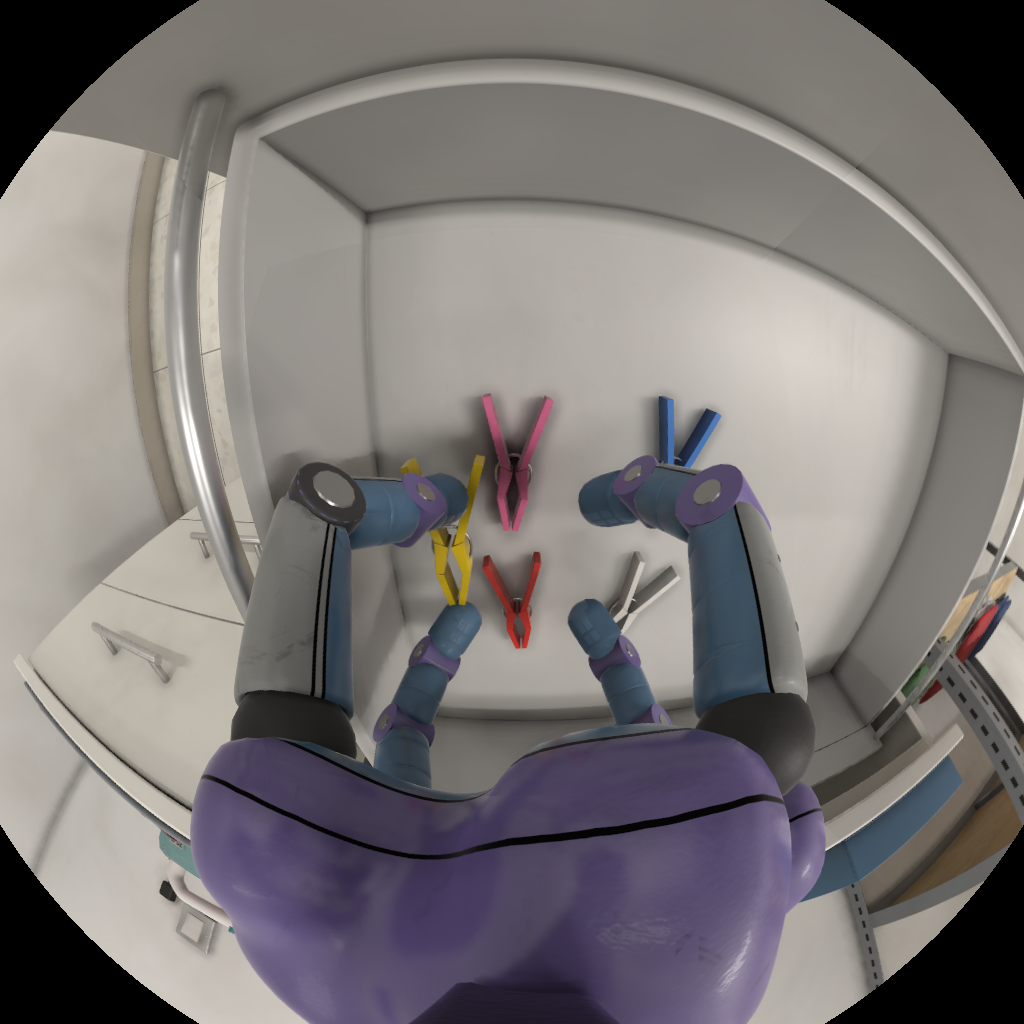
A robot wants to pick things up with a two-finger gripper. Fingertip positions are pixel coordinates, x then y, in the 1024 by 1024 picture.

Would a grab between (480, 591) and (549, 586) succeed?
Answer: Yes

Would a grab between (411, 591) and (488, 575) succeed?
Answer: No

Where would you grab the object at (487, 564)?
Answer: [[487, 602], [548, 598]]

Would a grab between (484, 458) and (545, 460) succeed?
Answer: Yes

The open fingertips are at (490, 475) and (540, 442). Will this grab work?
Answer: No

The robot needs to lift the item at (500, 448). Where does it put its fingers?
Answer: [[476, 460], [550, 462]]

